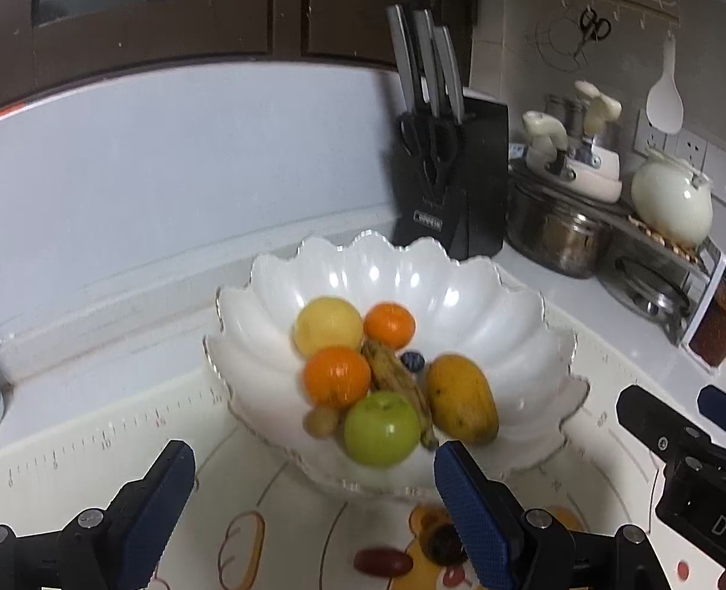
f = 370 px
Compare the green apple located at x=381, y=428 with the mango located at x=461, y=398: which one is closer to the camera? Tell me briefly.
Should be the green apple.
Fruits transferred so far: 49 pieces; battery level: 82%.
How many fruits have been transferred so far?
49 pieces
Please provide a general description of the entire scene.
A white, scalloped bowl holding assorted fruit rests on a cream printed mat on a kitchen counter, with a few small dark items lying in front of it. Behind it stand a black knife block and, to the right, a rack with pots and pans. Dark gripper fingers are visible along the lower edge of the view.
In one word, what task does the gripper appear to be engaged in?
Picking
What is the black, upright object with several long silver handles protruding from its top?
A knife block
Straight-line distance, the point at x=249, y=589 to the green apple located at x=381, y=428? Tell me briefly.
Somewhere around 12.4 cm.
